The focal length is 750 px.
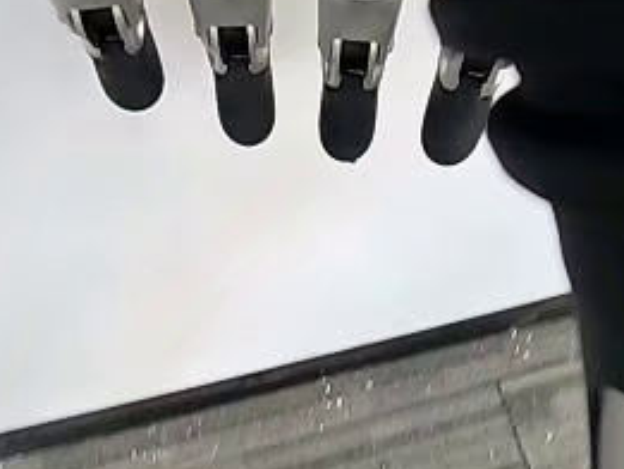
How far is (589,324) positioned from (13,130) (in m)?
0.254

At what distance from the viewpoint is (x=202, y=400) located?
56.3cm

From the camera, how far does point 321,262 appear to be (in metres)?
0.410

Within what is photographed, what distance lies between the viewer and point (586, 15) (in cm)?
5.3

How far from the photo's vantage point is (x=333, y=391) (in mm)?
599

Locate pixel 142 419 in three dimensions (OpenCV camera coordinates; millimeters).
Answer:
(-131, 143, 559)

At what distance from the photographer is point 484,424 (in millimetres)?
612

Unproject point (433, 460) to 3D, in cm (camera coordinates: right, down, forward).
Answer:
(10.0, 18.5, 59.3)

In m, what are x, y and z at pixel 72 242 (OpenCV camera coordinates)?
(-0.108, 0.004, 0.336)

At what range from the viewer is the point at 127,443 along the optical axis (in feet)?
1.816

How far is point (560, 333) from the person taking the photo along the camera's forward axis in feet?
2.144

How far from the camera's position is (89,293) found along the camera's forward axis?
37.3cm

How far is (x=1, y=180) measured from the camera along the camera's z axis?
0.295m
